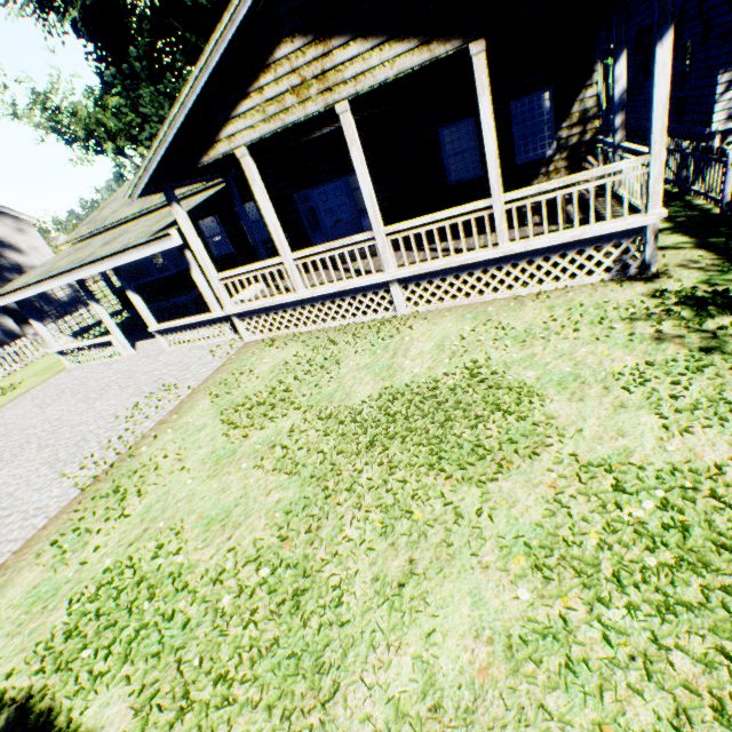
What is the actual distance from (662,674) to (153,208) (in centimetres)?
1716

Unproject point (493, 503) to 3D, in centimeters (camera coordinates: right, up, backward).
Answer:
(135, -146, -388)

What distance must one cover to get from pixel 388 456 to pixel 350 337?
4402mm

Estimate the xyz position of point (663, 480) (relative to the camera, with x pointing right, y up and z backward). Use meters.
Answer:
(2.85, -1.10, -3.50)

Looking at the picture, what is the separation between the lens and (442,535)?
149 inches

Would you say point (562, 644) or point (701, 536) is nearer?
point (562, 644)

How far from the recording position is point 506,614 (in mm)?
3012

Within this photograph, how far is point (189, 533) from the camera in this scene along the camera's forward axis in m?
4.95

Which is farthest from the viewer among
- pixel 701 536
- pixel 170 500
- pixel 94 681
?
pixel 170 500

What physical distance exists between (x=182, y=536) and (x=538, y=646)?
4.36 metres

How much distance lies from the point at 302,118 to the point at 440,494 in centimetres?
741

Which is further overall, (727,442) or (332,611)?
(727,442)

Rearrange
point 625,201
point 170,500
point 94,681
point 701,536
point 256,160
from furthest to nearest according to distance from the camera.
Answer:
point 256,160 > point 625,201 > point 170,500 > point 94,681 > point 701,536

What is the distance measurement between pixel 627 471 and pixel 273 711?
3.89 metres

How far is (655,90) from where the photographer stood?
5.64 metres

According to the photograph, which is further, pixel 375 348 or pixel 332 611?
pixel 375 348

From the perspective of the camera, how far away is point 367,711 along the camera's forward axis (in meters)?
2.71

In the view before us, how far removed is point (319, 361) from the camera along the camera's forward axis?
827cm

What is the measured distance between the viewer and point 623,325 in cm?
586

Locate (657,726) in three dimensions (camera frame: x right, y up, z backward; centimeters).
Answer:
(180, -223, -226)

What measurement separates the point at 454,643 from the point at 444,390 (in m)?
3.42

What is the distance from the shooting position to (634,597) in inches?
112

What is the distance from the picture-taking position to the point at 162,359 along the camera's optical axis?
12250 mm
